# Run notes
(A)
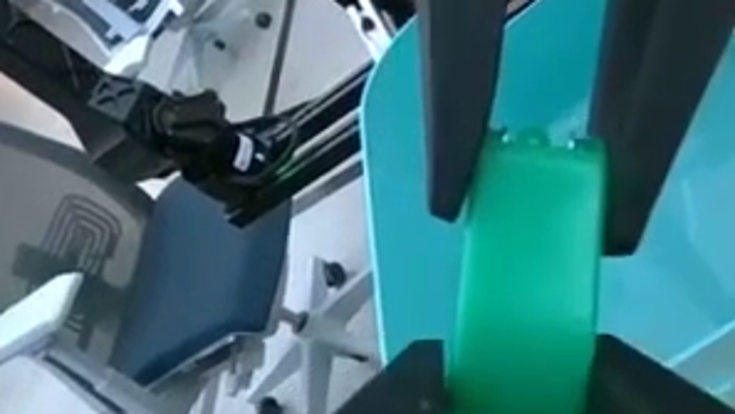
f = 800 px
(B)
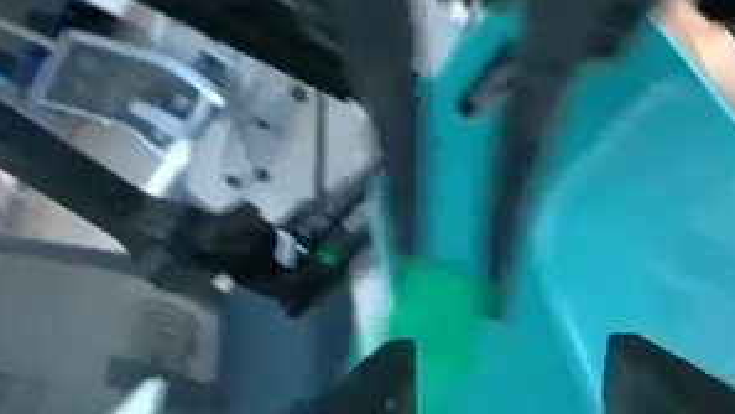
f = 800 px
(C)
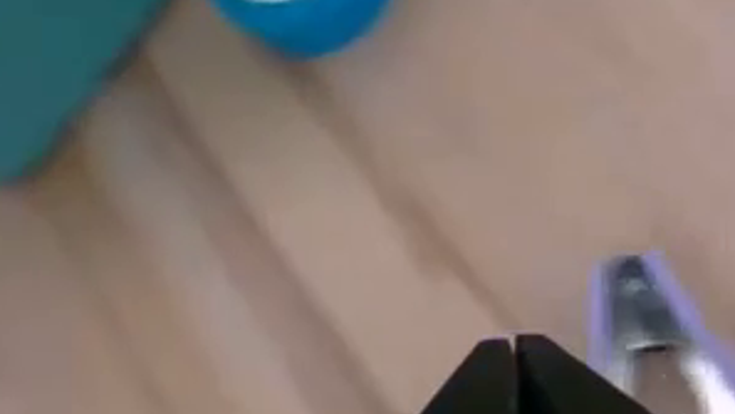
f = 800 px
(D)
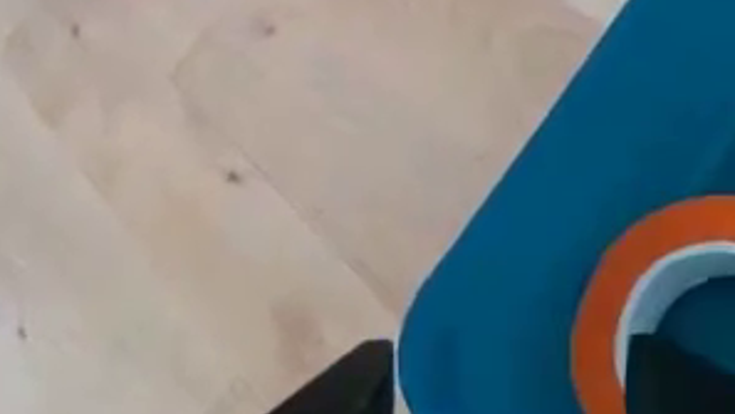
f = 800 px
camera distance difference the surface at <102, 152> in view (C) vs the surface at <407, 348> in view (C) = 6.7 cm
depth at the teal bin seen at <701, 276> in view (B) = 39.9 cm
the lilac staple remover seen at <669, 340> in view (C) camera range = 20.7 cm
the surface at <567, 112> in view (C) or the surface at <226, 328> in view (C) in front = the surface at <567, 112> in view (C)
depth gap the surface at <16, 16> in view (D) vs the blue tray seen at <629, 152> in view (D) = 18.3 cm
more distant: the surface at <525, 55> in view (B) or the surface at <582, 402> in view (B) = the surface at <582, 402> in view (B)
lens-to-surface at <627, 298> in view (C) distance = 21.5 cm
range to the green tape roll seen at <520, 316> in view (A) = 9.5 cm
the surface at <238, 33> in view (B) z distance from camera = 53.9 cm
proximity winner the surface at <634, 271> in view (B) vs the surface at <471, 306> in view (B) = the surface at <471, 306> in view (B)
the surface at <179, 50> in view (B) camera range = 350.2 cm
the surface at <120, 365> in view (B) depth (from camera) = 166.3 cm
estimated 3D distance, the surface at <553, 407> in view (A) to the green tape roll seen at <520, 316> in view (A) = 1.2 cm
